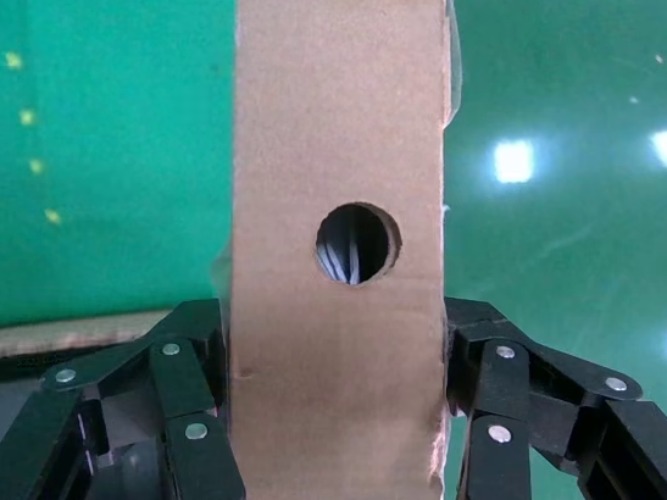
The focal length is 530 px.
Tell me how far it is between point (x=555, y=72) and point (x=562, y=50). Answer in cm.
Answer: 3.5
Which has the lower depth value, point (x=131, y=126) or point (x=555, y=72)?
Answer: point (x=131, y=126)
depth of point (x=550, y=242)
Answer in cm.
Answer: 73.9
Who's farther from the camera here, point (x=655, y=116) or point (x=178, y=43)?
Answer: point (x=655, y=116)
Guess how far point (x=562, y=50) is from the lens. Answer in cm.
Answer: 76.2
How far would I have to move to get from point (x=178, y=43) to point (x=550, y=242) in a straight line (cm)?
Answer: 53.5
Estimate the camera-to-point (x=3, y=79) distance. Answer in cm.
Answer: 50.0
